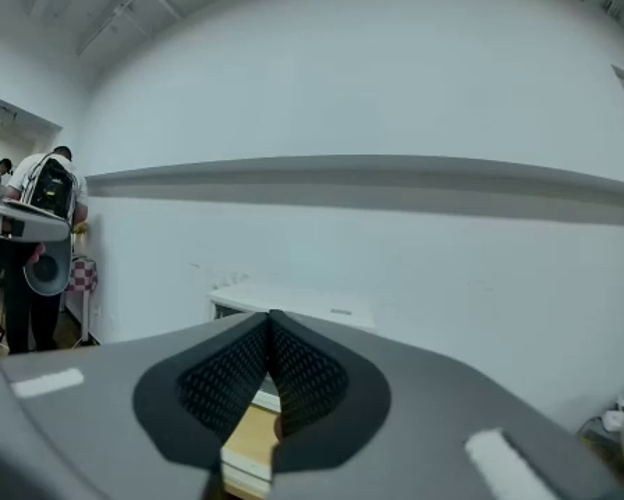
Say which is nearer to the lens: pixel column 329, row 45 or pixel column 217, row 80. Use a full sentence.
Comparing how far pixel column 329, row 45 and pixel column 217, row 80 are from the camera, the nearer is pixel column 329, row 45.

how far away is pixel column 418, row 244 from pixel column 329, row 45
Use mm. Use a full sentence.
Taking depth into account, pixel column 329, row 45 and pixel column 418, row 244 are 922 mm apart.

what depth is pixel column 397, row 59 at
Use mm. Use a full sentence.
From the viewpoint of this photo, pixel column 397, row 59 is 629 mm away.

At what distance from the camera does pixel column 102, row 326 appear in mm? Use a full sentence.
Judging by eye, pixel column 102, row 326 is 1197 mm from the camera.

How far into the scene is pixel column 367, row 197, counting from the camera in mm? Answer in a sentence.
The distance between the camera and pixel column 367, row 197 comes out to 814 mm.

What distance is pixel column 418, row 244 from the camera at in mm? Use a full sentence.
The distance from the camera to pixel column 418, row 244 is 776 mm.

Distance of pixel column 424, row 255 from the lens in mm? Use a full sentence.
Along the camera's viewing axis, pixel column 424, row 255 is 771 mm out.

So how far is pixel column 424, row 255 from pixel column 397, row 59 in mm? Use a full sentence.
The distance from pixel column 424, row 255 to pixel column 397, row 59 is 769 mm.

